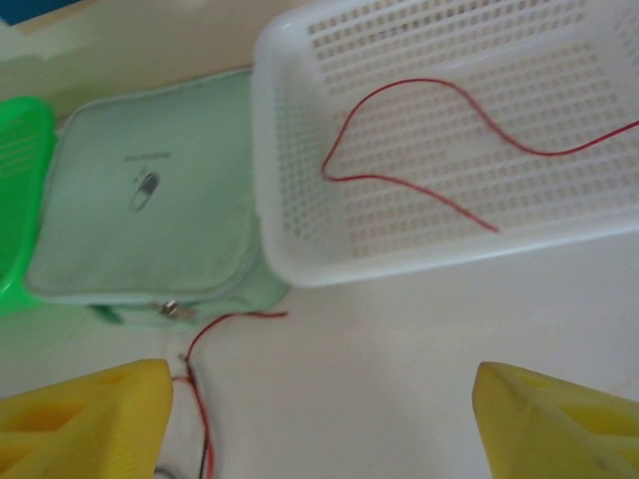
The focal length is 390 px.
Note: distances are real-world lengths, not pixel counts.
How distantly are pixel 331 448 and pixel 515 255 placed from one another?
221 mm

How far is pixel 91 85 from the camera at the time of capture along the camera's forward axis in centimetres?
55.6

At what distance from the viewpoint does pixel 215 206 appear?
330mm

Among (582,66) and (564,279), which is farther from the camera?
(582,66)

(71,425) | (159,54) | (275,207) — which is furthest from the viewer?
(159,54)

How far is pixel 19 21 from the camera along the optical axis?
0.465m

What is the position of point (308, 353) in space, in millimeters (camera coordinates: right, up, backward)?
(-9, -103, -354)

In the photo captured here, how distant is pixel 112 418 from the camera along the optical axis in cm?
7.0

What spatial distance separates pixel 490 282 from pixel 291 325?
0.180 m

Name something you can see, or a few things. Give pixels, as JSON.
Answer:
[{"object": "sorted strand", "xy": [419, 81]}]

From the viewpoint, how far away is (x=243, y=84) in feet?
1.194

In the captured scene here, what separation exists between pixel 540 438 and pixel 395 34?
0.387 m

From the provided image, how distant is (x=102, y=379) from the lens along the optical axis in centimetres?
7.9

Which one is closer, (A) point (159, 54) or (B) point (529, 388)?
(B) point (529, 388)

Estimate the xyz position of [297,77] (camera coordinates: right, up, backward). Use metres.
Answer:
(-0.020, 0.157, -0.378)

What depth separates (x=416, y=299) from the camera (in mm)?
341

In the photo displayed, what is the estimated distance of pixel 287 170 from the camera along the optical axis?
32.3 centimetres

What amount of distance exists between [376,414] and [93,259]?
28.3 centimetres
